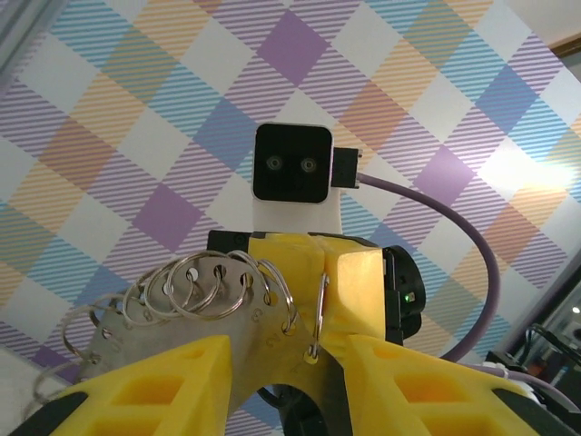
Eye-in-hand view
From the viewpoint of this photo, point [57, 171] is 576 mm away.
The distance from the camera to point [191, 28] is 561 mm.
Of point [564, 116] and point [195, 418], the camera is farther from point [564, 116].
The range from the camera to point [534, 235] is 680 mm.
